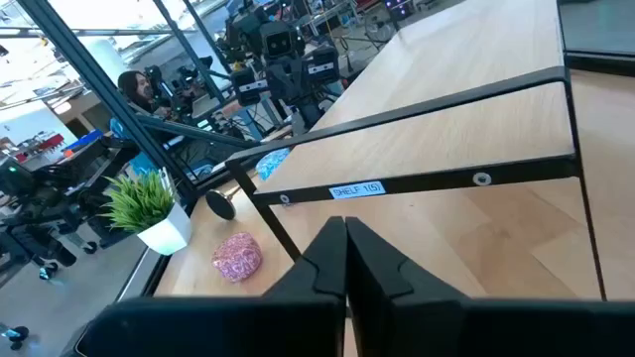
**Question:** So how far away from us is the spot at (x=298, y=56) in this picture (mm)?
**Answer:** Looks like 566 millimeters.

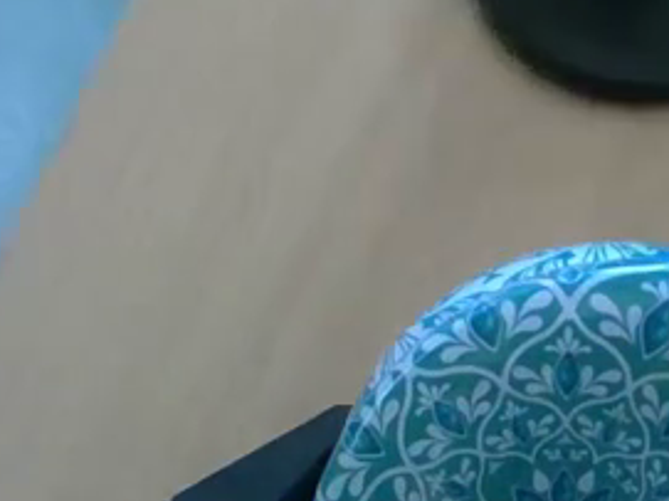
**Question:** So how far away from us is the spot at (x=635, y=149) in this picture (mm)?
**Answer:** Looks like 145 millimeters.

